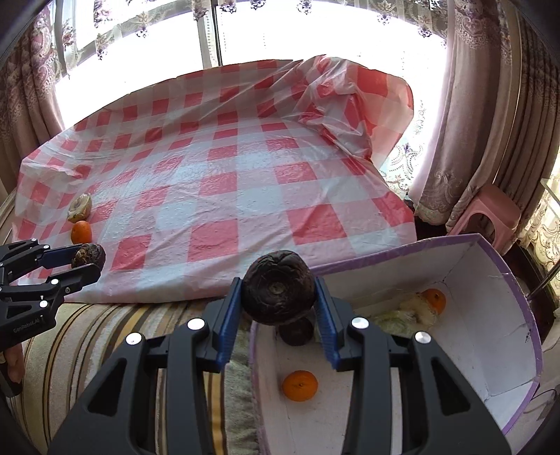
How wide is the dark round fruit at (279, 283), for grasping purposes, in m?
0.038
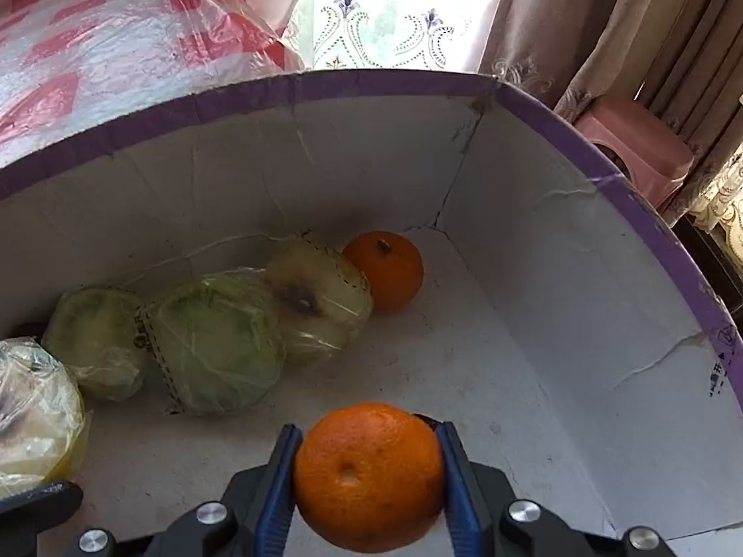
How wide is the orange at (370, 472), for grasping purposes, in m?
0.038
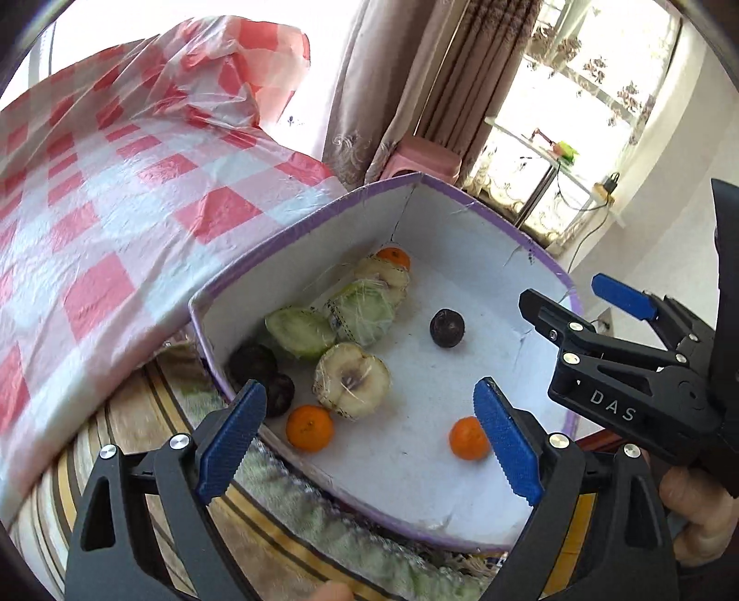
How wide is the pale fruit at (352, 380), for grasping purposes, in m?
0.062
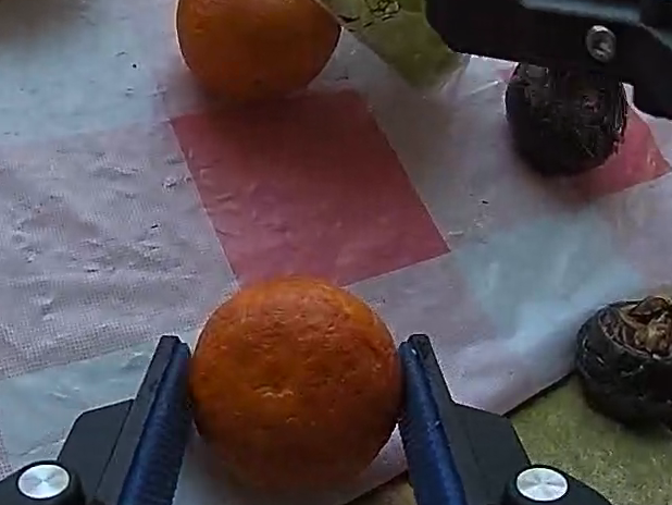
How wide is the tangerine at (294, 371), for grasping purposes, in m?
0.036
